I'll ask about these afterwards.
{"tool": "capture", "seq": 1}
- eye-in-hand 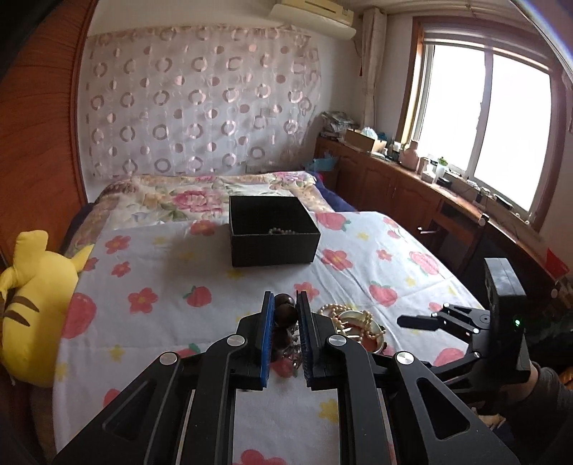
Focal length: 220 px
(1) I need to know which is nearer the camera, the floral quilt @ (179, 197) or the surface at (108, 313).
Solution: the surface at (108, 313)
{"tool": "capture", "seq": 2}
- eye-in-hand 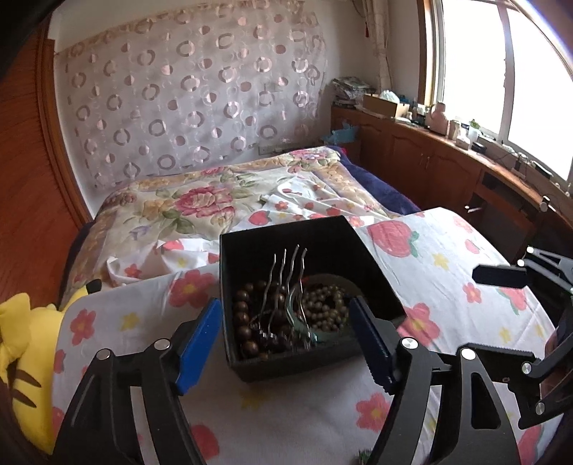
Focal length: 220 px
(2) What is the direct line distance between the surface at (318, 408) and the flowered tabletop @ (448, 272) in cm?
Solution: 22.6 cm
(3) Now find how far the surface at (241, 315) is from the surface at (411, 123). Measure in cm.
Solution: 170.0 cm
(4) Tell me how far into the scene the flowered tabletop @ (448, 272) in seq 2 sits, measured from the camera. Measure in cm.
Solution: 22.8 cm
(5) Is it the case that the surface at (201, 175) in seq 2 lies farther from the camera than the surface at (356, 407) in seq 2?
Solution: yes
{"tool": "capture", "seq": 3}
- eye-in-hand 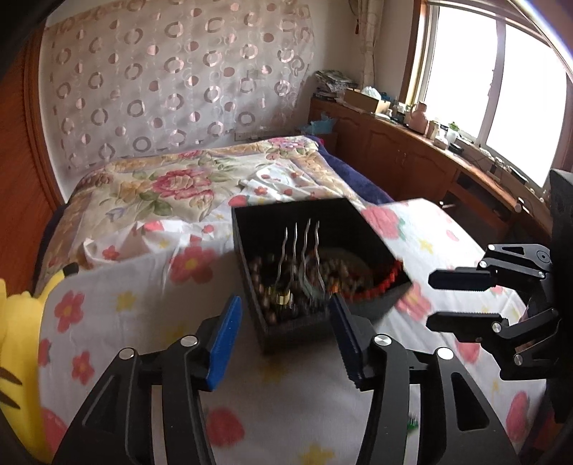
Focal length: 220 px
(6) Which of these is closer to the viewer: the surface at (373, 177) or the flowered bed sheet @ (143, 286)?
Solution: the flowered bed sheet @ (143, 286)
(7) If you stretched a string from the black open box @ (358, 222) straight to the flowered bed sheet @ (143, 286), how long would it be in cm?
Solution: 23.1 cm
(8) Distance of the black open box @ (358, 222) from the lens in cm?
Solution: 21.7 cm
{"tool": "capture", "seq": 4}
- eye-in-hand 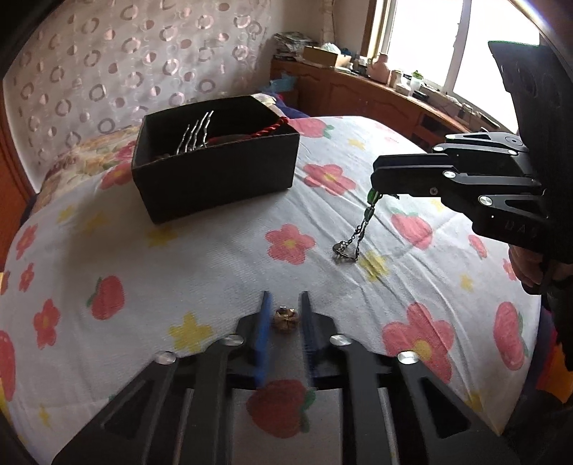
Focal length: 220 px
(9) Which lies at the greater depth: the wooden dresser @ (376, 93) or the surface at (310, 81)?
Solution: the surface at (310, 81)
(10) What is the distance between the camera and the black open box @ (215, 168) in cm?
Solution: 14.4 cm
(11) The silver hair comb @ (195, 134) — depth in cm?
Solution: 17.4 cm
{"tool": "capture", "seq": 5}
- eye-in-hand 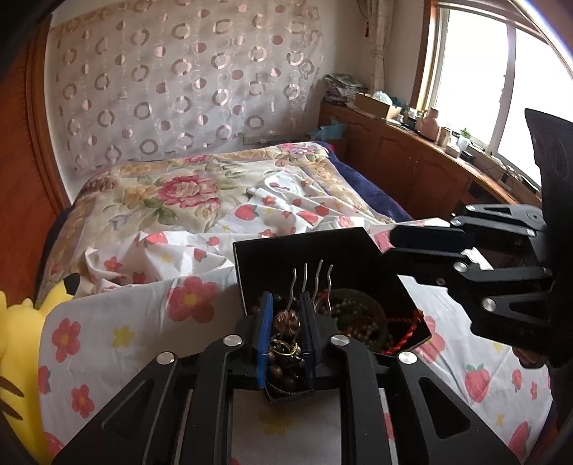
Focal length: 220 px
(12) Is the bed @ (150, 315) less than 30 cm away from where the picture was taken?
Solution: yes
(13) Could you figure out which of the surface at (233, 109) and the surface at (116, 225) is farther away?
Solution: the surface at (233, 109)
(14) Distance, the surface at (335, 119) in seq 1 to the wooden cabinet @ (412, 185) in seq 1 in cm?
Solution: 115.0 cm
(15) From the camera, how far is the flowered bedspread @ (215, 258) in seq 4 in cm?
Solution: 14.5 cm
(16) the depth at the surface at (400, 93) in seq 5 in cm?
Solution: 139.8 cm
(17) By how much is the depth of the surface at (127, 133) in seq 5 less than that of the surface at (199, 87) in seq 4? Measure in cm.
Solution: 19.7 cm
